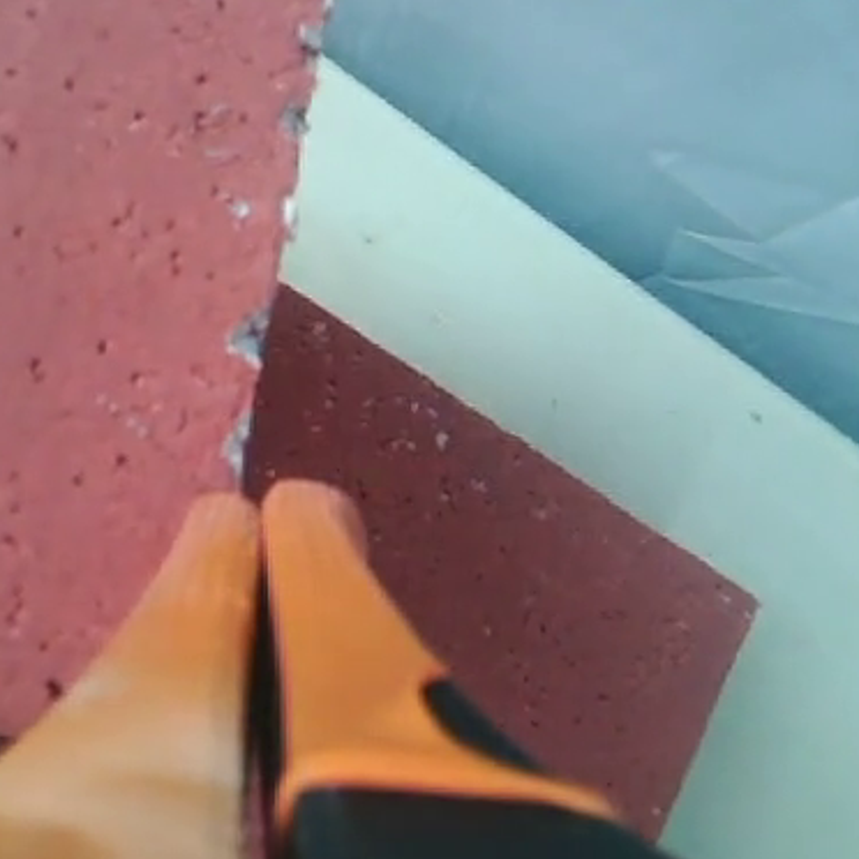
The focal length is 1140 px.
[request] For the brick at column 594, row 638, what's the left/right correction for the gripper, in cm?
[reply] 7.5cm to the right
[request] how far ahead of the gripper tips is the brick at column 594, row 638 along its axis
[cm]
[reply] 11.1cm
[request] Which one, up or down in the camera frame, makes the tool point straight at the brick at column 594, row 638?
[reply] Down
